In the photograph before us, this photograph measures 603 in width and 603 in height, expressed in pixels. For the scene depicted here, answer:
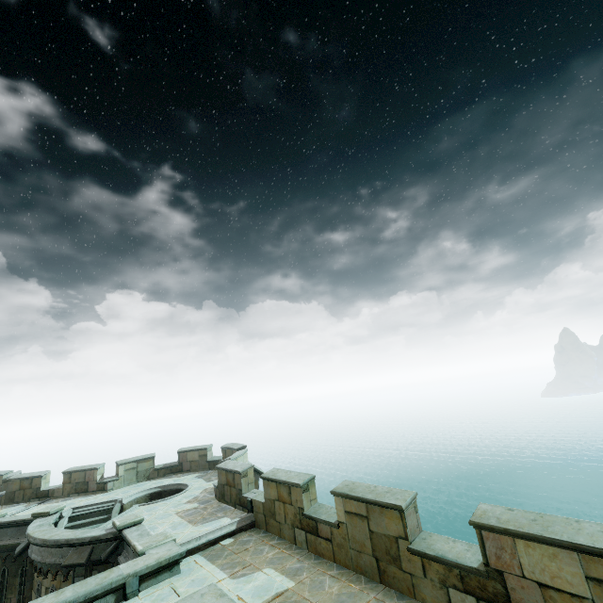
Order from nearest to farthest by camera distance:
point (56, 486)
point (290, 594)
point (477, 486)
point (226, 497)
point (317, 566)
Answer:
point (290, 594) < point (317, 566) < point (226, 497) < point (56, 486) < point (477, 486)

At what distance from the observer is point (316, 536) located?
8828mm

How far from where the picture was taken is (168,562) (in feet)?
28.2

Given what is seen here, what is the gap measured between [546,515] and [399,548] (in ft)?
10.4

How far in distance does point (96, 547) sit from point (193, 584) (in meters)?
5.93

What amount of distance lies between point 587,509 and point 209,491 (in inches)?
3247

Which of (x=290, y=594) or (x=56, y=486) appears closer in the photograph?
(x=290, y=594)

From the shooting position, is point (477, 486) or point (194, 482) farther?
point (477, 486)

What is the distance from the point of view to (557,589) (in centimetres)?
476

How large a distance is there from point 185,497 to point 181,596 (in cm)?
797

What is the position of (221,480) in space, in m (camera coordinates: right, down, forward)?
(-3.57, 8.04, 13.51)

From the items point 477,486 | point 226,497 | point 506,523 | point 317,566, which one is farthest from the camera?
point 477,486

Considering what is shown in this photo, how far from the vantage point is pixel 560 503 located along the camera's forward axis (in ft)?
208

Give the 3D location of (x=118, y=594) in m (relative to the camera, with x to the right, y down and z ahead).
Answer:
(-4.77, 7.61, 7.84)

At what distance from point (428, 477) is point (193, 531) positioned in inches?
3428

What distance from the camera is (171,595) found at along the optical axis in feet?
25.6

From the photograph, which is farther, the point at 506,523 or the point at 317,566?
the point at 317,566

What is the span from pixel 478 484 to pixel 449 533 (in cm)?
3087

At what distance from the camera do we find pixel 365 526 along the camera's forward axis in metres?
7.57

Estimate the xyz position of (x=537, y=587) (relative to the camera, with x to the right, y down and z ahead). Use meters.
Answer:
(3.87, 4.69, 4.95)

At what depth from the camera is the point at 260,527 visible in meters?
11.0

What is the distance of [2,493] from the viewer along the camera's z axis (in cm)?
1883

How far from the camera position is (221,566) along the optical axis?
8.79m
